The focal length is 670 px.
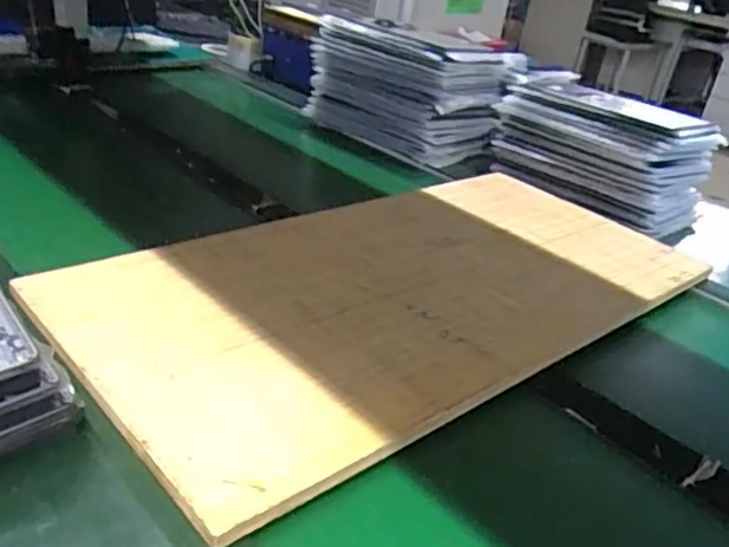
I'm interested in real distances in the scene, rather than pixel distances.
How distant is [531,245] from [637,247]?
140 millimetres

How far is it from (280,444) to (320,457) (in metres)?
0.030

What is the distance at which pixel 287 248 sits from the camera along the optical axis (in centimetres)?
72.4

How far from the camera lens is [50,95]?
1.201 metres

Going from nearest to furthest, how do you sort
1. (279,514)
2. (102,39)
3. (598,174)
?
(279,514), (598,174), (102,39)

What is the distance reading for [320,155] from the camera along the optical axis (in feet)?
3.724

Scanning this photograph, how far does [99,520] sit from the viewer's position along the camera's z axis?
0.410 metres

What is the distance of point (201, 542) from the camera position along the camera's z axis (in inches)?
15.70

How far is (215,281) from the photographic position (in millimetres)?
647

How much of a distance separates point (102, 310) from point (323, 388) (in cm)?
20.8

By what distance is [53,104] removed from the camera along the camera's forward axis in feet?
3.870

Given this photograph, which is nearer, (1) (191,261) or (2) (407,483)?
(2) (407,483)

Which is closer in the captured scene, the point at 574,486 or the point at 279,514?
the point at 279,514

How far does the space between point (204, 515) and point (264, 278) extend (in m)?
0.300

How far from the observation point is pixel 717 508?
50.3 centimetres

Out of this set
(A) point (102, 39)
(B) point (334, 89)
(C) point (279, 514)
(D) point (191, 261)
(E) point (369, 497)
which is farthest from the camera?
(A) point (102, 39)

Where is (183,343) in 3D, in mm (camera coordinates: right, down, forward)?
(-150, 58, 553)

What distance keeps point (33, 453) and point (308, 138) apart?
835 millimetres

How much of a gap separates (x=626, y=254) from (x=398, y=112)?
442 millimetres

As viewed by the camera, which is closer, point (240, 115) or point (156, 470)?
point (156, 470)

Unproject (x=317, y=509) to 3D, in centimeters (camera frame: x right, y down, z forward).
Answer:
(-3.2, 15.8, 44.3)

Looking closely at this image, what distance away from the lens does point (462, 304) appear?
672mm

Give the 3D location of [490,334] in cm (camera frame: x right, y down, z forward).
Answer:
(11.7, 5.7, 62.8)
